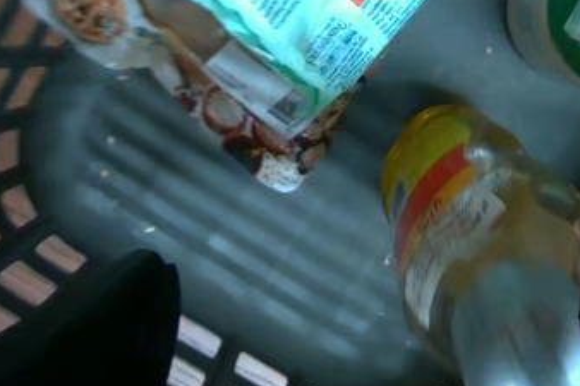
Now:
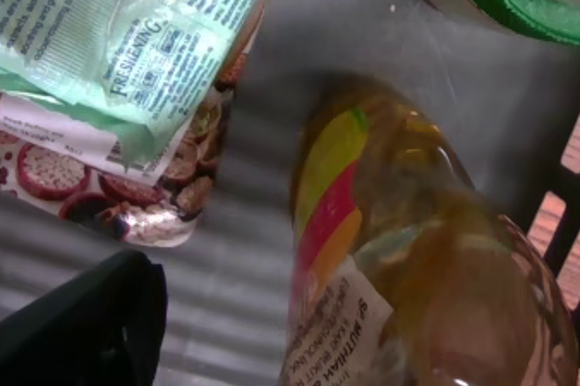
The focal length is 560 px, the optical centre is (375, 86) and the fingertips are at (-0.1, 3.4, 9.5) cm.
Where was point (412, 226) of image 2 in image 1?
[509, 171]
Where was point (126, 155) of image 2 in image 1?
[293, 108]
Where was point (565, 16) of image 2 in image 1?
out of view
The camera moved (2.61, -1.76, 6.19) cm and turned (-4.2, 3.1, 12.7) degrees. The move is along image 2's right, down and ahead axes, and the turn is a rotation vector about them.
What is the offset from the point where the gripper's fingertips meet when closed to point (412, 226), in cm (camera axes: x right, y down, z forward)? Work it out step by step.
Same point in image 1: (509, 171)
Lens distortion: small
Without the rotation = (509, 171) rotated by (4.2, -3.1, -12.7) degrees = (487, 101)
Parallax in y = 101 - 226 = -125 px
Pixels from centre = 101 - 86 = 15 px
Depth = (focal length × move down - pixels from centre × move ahead) / parallax = (560 × (-1.76) - 15 × 6.19) / (-125) = (-985.6 - 92.85) / (-125) = -1078.45 / (-125) = 8.6 cm
Right of the camera = (x - centre x) × depth / focal length = (412 - 375) × 8.6 / 560 = 0.6 cm
Down from the camera = (y - centre y) × depth / focal length = (226 - 86) × 8.6 / 560 = 2.1 cm
From the fingertips = (right, down, depth) - fingertips = (0.6, 2.1, 8.6) - (-0.1, 3.4, 9.5) = (0.7, -1.3, -0.9) cm
Would the fingertips close on that exact spot? maybe
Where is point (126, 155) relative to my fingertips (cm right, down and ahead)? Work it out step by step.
Same point in image 1: (293, 108)
Lens distortion: small
Without the rotation = (293, 108) rotated by (4.2, -3.1, -12.7) degrees = (265, 88)
Parallax in x = 265 - 126 = 139 px
Pixels from centre = 265 - 375 = -110 px
Depth = (focal length × move right - pixels from centre × move ahead) / parallax = (560 × 2.61 - (-110) × 6.19) / 139 = (1461.6 - (-680.9)) / 139 = 2142.5 / 139 = 15.4 cm
Right of the camera = (x - centre x) × depth / focal length = (126 - 375) × 15.4 / 560 = -6.8 cm
Down from the camera = (y - centre y) × depth / focal length = (155 - 86) × 15.4 / 560 = 1.9 cm
From the fingertips = (right, down, depth) - fingertips = (-6.8, 1.9, 15.4) - (-0.1, 3.4, 9.5) = (-6.7, -1.5, 5.9) cm
Would the fingertips close on that exact spot? no
